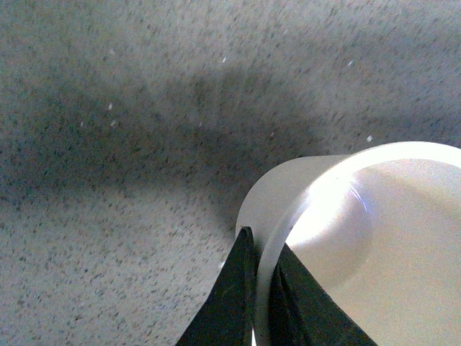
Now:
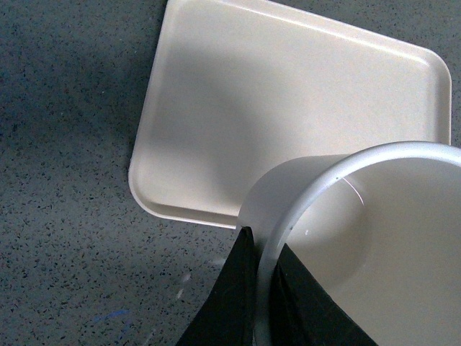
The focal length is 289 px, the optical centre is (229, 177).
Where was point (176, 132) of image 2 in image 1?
out of view
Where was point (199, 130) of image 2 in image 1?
out of view
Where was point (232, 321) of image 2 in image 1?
on the gripper
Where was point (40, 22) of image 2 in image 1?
out of view
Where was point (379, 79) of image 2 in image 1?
out of view
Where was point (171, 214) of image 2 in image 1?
out of view
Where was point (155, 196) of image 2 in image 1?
out of view
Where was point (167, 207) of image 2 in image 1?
out of view
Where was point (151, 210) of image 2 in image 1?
out of view
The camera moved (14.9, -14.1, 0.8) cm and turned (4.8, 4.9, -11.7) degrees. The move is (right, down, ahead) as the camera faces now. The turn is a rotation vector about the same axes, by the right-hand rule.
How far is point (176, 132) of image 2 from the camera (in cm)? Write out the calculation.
Same point in image 1: out of view, so can't triangulate
Depth: about 24.0 cm
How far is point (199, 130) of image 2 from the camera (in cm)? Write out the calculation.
Same point in image 1: out of view, so can't triangulate
Depth: about 24.4 cm
